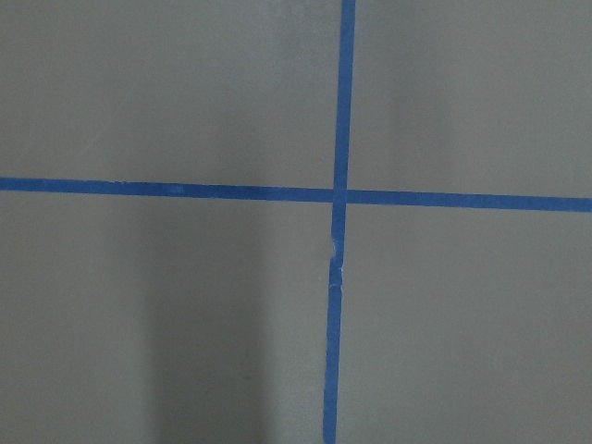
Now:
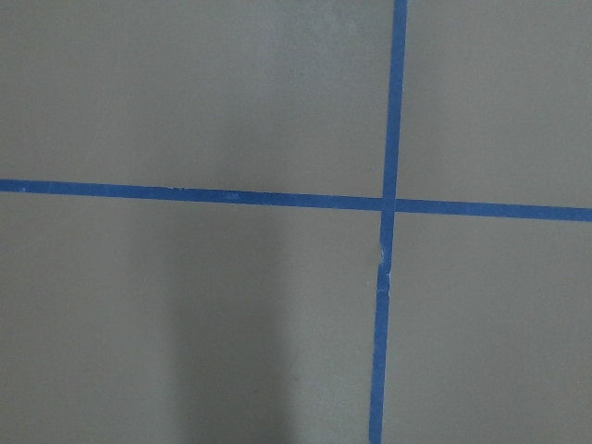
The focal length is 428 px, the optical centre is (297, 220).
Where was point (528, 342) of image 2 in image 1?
[485, 336]
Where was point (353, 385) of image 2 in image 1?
[306, 383]
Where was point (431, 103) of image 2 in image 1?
[382, 89]
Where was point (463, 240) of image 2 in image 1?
[417, 232]
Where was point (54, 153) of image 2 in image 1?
out of view
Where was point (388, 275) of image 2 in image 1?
[340, 269]
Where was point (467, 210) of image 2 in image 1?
[421, 200]
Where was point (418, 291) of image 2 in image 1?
[371, 285]
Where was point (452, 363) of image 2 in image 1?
[408, 358]
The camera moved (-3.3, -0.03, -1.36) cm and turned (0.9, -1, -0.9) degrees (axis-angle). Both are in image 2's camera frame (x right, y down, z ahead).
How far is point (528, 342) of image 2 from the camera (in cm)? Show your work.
Match in image 1: (485, 336)
Lens distortion: small
With the camera's turn undone = (485, 336) rotated by (-0.9, 1, 0.9) degrees = (493, 347)
Disparity in x = 493 - 528 = -35 px
Pixels from centre = 493 - 297 = 196 px
Depth = (focal length · move right - pixels from centre · move ahead) / disparity = (428 · (-3.3) - 196 · (-1.36)) / (-35) = (-1412.4 - (-266.56)) / (-35) = -1145.84 / (-35) = 32.7 cm
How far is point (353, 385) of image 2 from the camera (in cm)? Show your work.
Match in image 1: (306, 383)
Lens distortion: small
With the camera's turn undone = (306, 383) rotated by (-0.9, 1, 0.9) degrees = (311, 391)
Disparity in x = 311 - 353 = -42 px
Pixels from centre = 311 - 297 = 14 px
Depth = (focal length · move right - pixels from centre · move ahead) / disparity = (428 · (-3.3) - 14 · (-1.36)) / (-42) = (-1412.4 - (-19.04)) / (-42) = -1393.36 / (-42) = 33.2 cm
